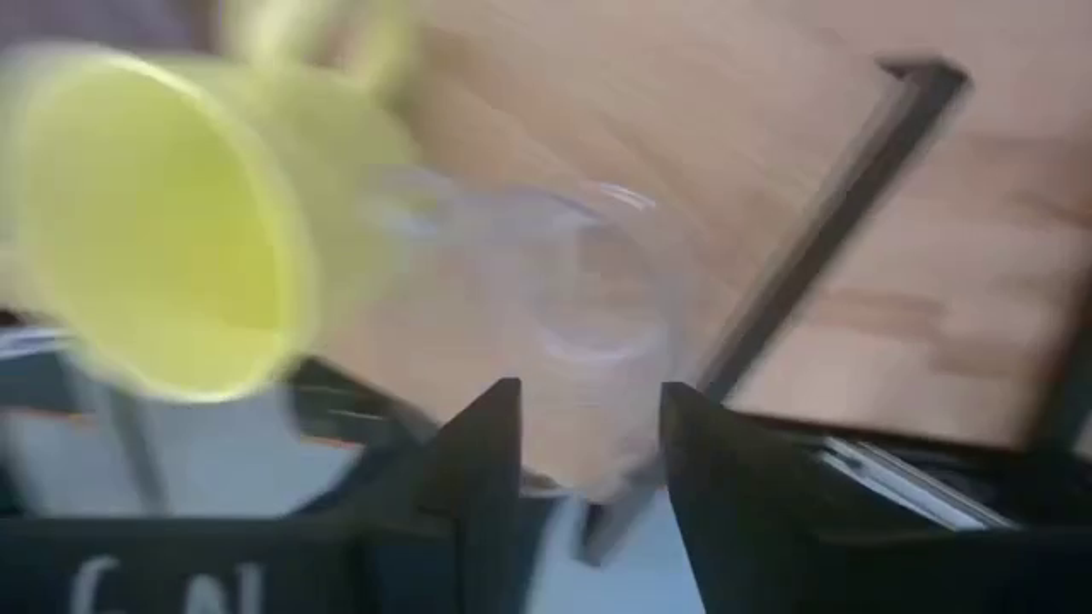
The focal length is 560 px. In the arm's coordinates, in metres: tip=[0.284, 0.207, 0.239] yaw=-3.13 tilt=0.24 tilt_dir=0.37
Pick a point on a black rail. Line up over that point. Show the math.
Black rail: at (819, 239)
Spot straight below the gripper: (636, 236)
Offset right in the picture ≈ 0.053 m
Offset up in the picture ≈ 0.013 m
Picture right, in the arm's axes = (cos(yaw), sin(yaw)) = (cos(-3.13), sin(-3.13)) = (-1.000, -0.012)
Picture up, in the arm's axes = (-sin(yaw), cos(yaw)) = (0.012, -1.000)
Move = offset right × picture right + offset up × picture up = 0.053 × (-1.000, -0.012) + 0.013 × (0.012, -1.000) = (-0.053, -0.014) m
New position = tip + move = (0.284, 0.207) + (-0.053, -0.014) = (0.231, 0.193) m
Distance to move = √((-0.053)² + (-0.014)²) = 0.055 m
Already lined up (within 0.02 m)? 0.055 ≥ 0.02, so no
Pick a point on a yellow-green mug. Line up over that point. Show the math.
Yellow-green mug: at (162, 222)
Spot straight below the gripper: (636, 236)
Offset right in the picture ≈ -0.140 m
Offset up in the picture ≈ 0.015 m
Picture right, in the arm's axes = (cos(yaw), sin(yaw)) = (cos(-3.13), sin(-3.13)) = (-1.000, -0.012)
Picture up, in the arm's axes = (-sin(yaw), cos(yaw)) = (0.012, -1.000)
Move = offset right × picture right + offset up × picture up = -0.140 × (-1.000, -0.012) + 0.015 × (0.012, -1.000) = (0.140, -0.013) m
New position = tip + move = (0.284, 0.207) + (0.140, -0.013) = (0.424, 0.194) m
Distance to move = √(0.140² + (-0.013)²) = 0.141 m
Already lined up (within 0.02 m)? 0.141 ≥ 0.02, so no
